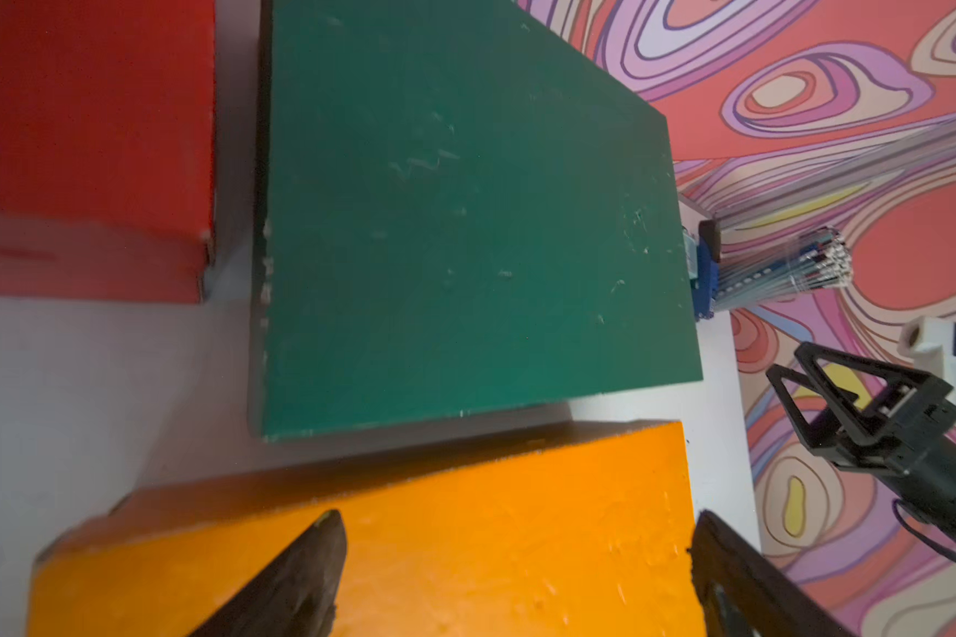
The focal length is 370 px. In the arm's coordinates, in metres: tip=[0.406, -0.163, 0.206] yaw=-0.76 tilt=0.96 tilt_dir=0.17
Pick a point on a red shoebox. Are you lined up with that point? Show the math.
Red shoebox: pixel (99, 72)
Going straight down, the gripper lands at: (394, 492)
Error right in the picture ≈ -0.105 m
Error up in the picture ≈ 0.124 m
Picture right, in the arm's axes = (cos(yaw), sin(yaw)) = (cos(-0.76), sin(-0.76)) = (0.725, -0.689)
Picture up, in the arm's axes = (-sin(yaw), cos(yaw)) = (0.689, 0.725)
Move = error right · picture right + error up · picture up = -0.105 · (0.725, -0.689) + 0.124 · (0.689, 0.725) = (0.009, 0.162) m
New position = tip + move = (0.406, -0.163) + (0.009, 0.162) = (0.415, -0.001) m
Length of the move = √(0.009² + 0.162²) = 0.162 m
Lined up (within 0.02 m)? 0.162 ≥ 0.02, so no
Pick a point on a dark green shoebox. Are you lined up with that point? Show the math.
Dark green shoebox: pixel (472, 256)
Going straight down, the gripper lands at: (394, 492)
Error right in the picture ≈ 0.032 m
Error up in the picture ≈ 0.105 m
Picture right, in the arm's axes = (cos(yaw), sin(yaw)) = (cos(-0.76), sin(-0.76)) = (0.725, -0.689)
Picture up, in the arm's axes = (-sin(yaw), cos(yaw)) = (0.689, 0.725)
Move = error right · picture right + error up · picture up = 0.032 · (0.725, -0.689) + 0.105 · (0.689, 0.725) = (0.096, 0.054) m
New position = tip + move = (0.406, -0.163) + (0.096, 0.054) = (0.502, -0.109) m
Length of the move = √(0.096² + 0.054²) = 0.110 m
Lined up (within 0.02 m)? 0.110 ≥ 0.02, so no
